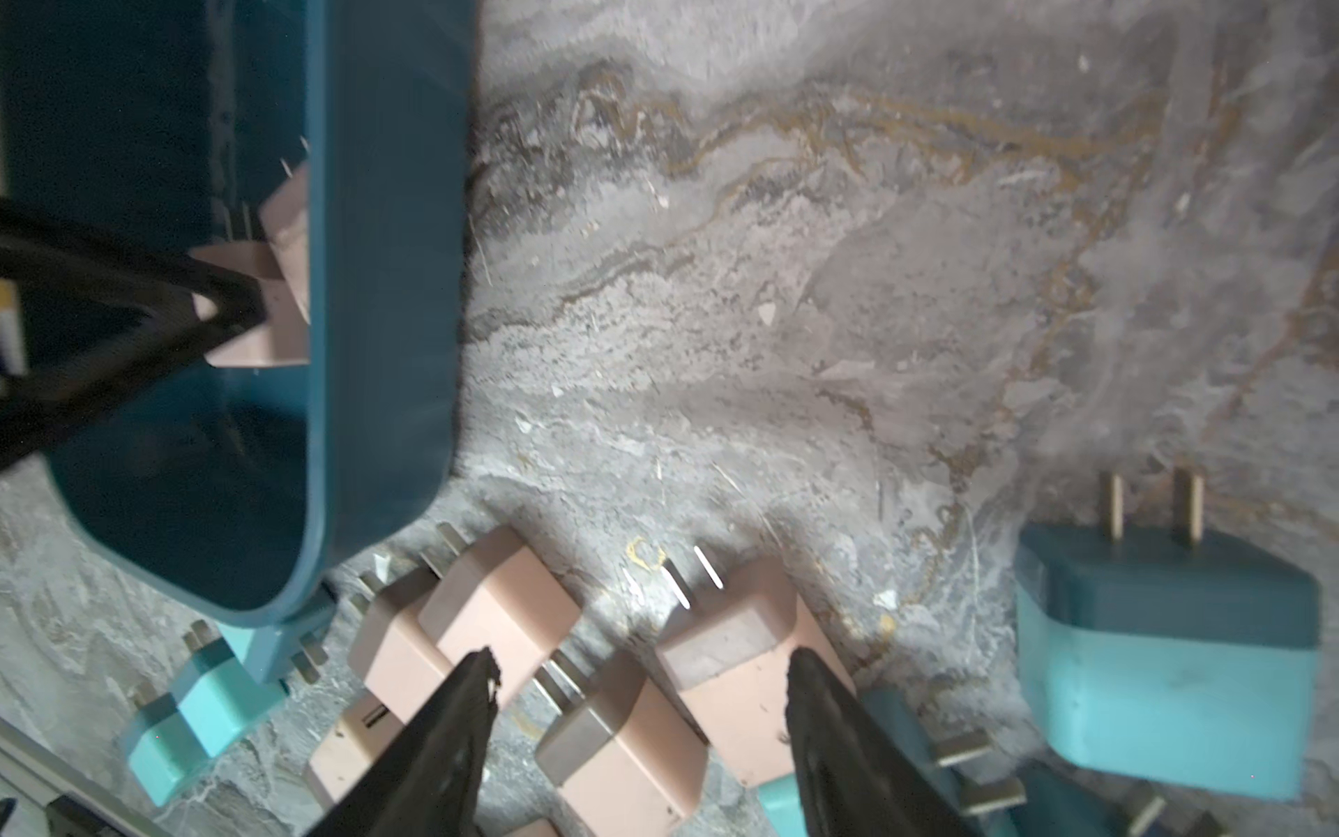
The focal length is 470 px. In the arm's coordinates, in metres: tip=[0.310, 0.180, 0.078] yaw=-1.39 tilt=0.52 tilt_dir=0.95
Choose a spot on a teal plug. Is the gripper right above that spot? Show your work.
Teal plug: pixel (1169, 626)
Where the gripper would land: (724, 559)
Gap right in the image ≈ 0.097 m
Gap up in the image ≈ 0.012 m (measured in the arm's xy plane; from this camera angle, the point appears below the landing spot)
Image right, in the arm's axes = (cos(yaw), sin(yaw)) = (cos(-1.39), sin(-1.39)) = (0.180, -0.984)
Image up, in the arm's axes = (-sin(yaw), cos(yaw)) = (0.984, 0.180)
Move = gap right × image right + gap up × image up = 0.097 × (0.180, -0.984) + 0.012 × (0.984, 0.180) = (0.029, -0.093) m
New position = tip + move = (0.310, 0.180) + (0.029, -0.093) = (0.339, 0.087) m
Length of the move = √(0.029² + (-0.093)²) = 0.097 m
Lined up (within 0.02 m)? 0.097 ≥ 0.02, so no
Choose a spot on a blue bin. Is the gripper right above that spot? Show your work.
Blue bin: pixel (244, 475)
Where the gripper would land: (724, 559)
Gap right in the image ≈ -0.218 m
Gap up in the image ≈ 0.012 m
Image right, in the arm's axes = (cos(yaw), sin(yaw)) = (cos(-1.39), sin(-1.39)) = (0.180, -0.984)
Image up, in the arm's axes = (-sin(yaw), cos(yaw)) = (0.984, 0.180)
Move = gap right × image right + gap up × image up = -0.218 × (0.180, -0.984) + 0.012 × (0.984, 0.180) = (-0.027, 0.217) m
New position = tip + move = (0.310, 0.180) + (-0.027, 0.217) = (0.283, 0.397) m
Length of the move = √((-0.027)² + 0.217²) = 0.219 m
Lined up (within 0.02 m)? 0.219 ≥ 0.02, so no
